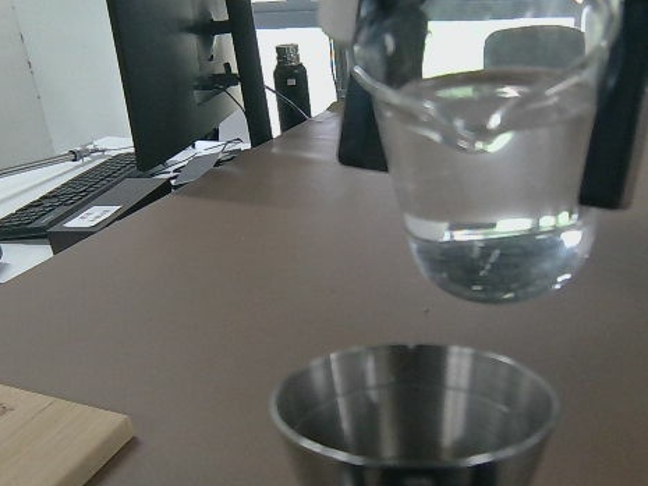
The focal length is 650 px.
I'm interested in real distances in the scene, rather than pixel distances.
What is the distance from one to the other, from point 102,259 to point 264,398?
34.2 cm

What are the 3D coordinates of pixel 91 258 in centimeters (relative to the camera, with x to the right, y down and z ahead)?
(-25.7, 1.7, 73.1)

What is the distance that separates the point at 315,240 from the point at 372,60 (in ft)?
1.913

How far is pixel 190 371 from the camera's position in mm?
504

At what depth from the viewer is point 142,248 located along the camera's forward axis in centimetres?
74.3

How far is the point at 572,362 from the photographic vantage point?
18.22 inches

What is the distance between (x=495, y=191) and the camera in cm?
12.3

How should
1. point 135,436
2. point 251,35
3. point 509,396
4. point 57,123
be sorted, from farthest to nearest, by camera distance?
point 57,123 > point 251,35 > point 135,436 > point 509,396

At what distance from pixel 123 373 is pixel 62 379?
0.158ft

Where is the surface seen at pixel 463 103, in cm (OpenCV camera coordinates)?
(2.6, -2.6, 12.1)

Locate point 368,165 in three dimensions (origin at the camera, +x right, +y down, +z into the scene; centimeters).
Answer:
(1.1, -1.9, 15.5)

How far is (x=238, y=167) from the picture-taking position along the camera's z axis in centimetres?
100.0

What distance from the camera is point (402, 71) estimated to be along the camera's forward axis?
0.133 m

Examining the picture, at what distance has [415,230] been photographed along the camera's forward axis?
144 mm

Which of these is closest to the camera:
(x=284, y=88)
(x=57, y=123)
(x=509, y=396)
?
(x=509, y=396)

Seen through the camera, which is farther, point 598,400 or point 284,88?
point 284,88

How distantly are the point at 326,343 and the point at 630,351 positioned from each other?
23.1cm

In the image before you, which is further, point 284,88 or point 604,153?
point 284,88

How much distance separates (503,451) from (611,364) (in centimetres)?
28.4

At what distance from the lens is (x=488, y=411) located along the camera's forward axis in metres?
0.255

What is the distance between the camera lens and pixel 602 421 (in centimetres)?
40.3

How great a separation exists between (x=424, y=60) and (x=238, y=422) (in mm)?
357

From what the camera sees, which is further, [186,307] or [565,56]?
[186,307]
